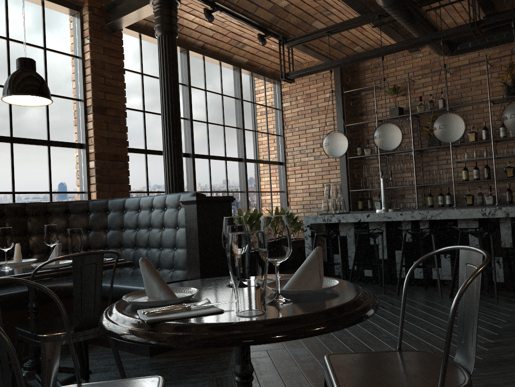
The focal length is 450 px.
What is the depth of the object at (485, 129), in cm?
661.4
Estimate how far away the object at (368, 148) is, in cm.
768.3
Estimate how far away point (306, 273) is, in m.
1.361
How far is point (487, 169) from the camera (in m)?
6.550
